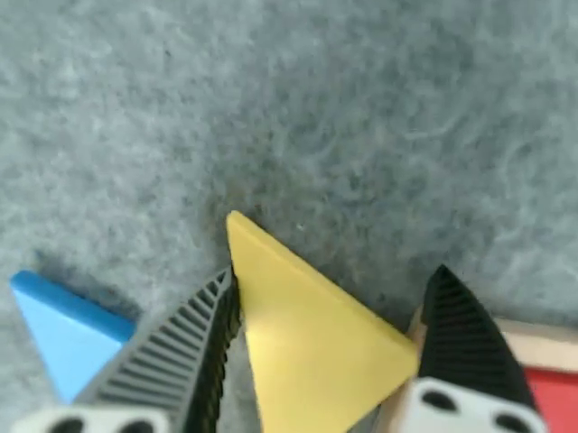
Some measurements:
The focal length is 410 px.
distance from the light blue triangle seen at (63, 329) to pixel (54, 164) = 46 millimetres
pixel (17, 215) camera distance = 110 millimetres
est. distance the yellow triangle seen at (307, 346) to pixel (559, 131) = 89 millimetres
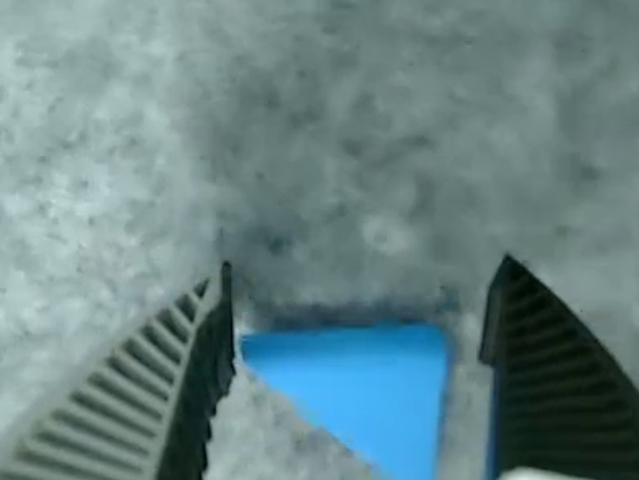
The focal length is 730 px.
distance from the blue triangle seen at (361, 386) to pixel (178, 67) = 61 millimetres
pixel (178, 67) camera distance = 111 millimetres
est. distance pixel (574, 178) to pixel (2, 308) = 99 millimetres
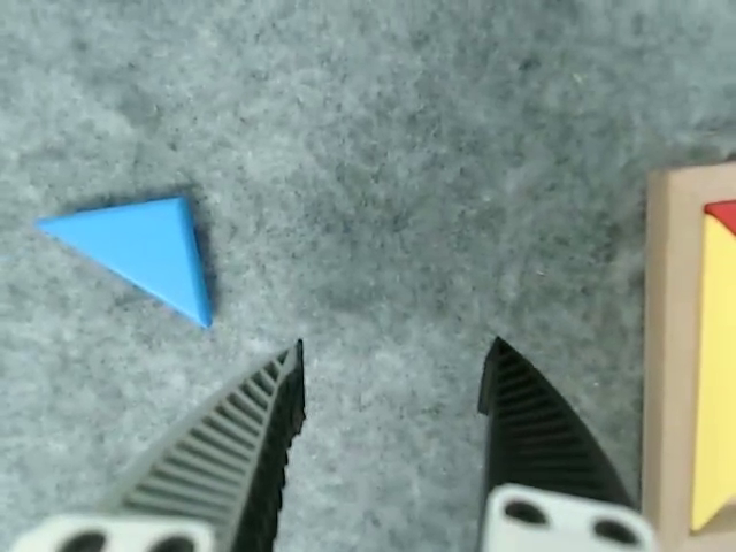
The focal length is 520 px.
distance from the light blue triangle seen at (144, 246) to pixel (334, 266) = 46 millimetres
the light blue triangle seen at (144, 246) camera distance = 126 millimetres
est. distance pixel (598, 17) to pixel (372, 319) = 90 millimetres
